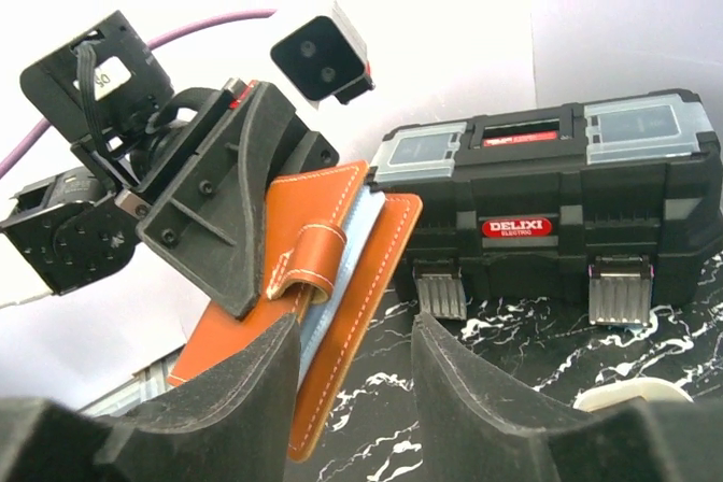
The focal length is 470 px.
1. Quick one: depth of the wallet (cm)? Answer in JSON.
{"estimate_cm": 19.0}
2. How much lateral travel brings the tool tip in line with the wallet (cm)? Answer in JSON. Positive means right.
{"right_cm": -1.7}
